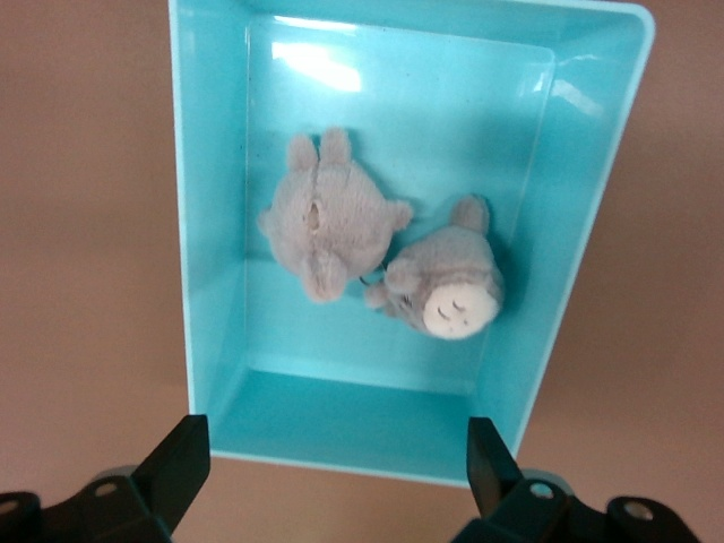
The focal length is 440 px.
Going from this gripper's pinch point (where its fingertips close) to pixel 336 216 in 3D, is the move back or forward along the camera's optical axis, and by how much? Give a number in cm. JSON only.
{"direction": "forward", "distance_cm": 12.8}

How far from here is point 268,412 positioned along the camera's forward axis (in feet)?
1.230

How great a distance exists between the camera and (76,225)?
37.2 cm

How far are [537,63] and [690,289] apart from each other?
0.232 metres

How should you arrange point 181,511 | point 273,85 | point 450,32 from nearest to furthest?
point 181,511, point 450,32, point 273,85

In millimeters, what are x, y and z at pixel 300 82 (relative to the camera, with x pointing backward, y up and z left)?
(-321, 143, 48)

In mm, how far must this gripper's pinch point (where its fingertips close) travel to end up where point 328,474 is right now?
342

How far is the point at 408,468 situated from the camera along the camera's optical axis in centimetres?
33.9

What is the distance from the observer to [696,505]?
46.4cm

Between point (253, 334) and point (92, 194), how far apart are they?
7.05 inches

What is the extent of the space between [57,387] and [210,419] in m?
0.209

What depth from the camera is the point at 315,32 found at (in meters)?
0.308

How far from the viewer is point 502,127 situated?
0.328 m

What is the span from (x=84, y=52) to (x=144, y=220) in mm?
128

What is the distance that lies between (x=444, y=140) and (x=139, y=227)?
0.262 m

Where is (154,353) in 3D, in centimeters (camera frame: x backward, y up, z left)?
(-41.8, -7.4, 20.3)

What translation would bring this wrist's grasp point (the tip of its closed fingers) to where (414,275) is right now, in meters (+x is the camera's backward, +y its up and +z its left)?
(-0.139, 0.063, -0.044)

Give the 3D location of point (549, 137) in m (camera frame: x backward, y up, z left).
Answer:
(-0.313, 0.100, -0.132)

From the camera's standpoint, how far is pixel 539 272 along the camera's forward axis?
310mm

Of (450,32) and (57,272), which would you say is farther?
(57,272)

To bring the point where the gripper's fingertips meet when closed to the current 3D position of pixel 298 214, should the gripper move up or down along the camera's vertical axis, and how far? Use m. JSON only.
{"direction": "up", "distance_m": 0.103}

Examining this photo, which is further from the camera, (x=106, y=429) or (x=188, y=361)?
(x=106, y=429)

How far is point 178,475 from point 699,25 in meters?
0.402

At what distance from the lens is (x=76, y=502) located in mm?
101

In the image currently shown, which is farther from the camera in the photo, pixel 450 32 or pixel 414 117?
pixel 414 117

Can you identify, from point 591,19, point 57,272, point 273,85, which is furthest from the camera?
point 57,272

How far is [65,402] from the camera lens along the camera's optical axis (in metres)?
0.446
